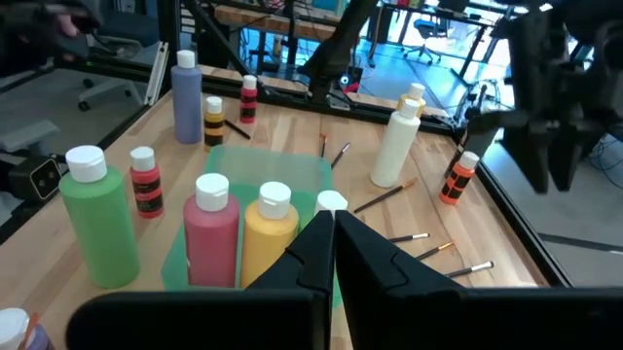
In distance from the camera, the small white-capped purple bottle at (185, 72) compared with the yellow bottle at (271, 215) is farther.
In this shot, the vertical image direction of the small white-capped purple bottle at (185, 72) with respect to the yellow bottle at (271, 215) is up.
